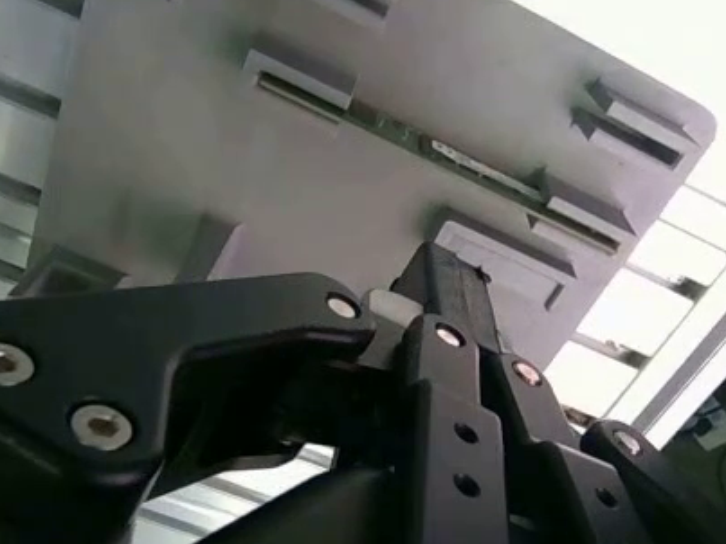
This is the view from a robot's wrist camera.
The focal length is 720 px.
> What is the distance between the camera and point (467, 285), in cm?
Roughly 15.9 centimeters from the viewpoint.
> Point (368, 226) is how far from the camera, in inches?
Its depth is about 11.0 inches.
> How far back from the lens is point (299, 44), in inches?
Close to 9.8 inches.
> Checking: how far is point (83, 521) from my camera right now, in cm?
About 6.9 centimeters.
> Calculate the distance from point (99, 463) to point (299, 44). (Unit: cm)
Estimated: 20.6 centimeters.
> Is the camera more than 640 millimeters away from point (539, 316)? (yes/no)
No.
